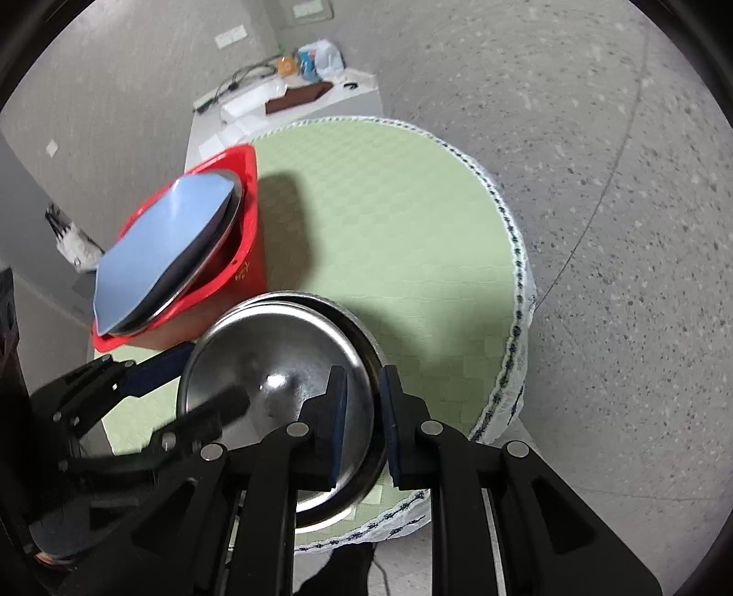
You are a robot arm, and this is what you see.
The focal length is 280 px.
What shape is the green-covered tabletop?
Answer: Round
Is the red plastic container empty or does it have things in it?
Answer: It has things in it
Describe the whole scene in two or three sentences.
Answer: A round table with a pale green cover and a patterned white trim holds shiny metal dishes and a red plastic container with a blue item and metalware in it. Black gripper parts reach in from the bottom and left. Behind the table are a white surface with assorted clutter and a speckled grey floor.
What's the camera depth reading for point column 488, row 142, in mm? Return JSON.
Answer: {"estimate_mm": 407}
